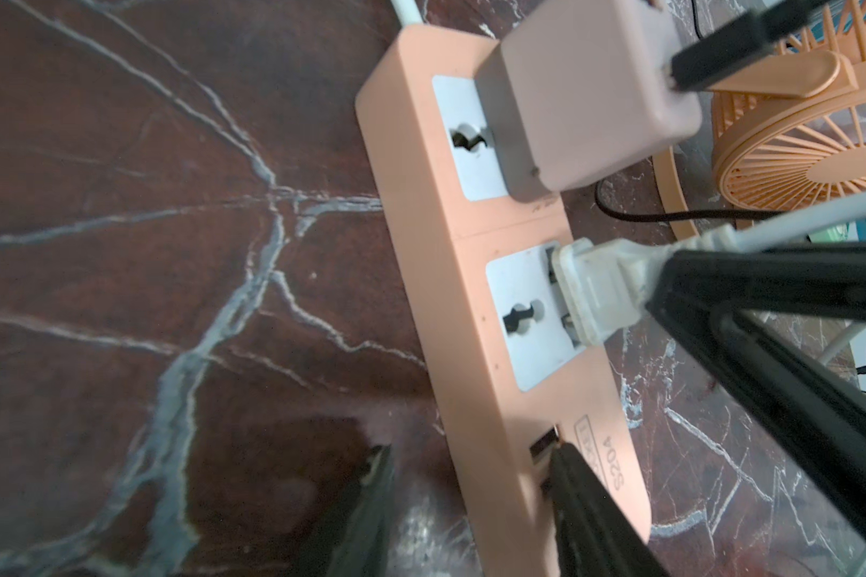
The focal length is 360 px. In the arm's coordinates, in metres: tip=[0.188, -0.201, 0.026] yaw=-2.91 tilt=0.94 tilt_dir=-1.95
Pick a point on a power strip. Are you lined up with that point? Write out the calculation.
Power strip: at (526, 391)
Where the gripper would land if lowered vertically: (441, 448)
Offset right in the image ≈ 0.009 m
Offset up in the image ≈ 0.016 m
Image right, in the arm's axes = (cos(yaw), sin(yaw)) = (cos(-2.91), sin(-2.91)) = (-0.973, -0.230)
Image up, in the arm's axes = (-sin(yaw), cos(yaw)) = (0.230, -0.973)
Move = offset right × image right + offset up × image up = 0.009 × (-0.973, -0.230) + 0.016 × (0.230, -0.973) = (-0.005, -0.018) m
New position = tip + move = (0.188, -0.201) + (-0.005, -0.018) = (0.183, -0.219) m
Distance to move = √((-0.005)² + (-0.018)²) = 0.019 m
Lined up (within 0.02 m)? 0.019 < 0.02, so yes
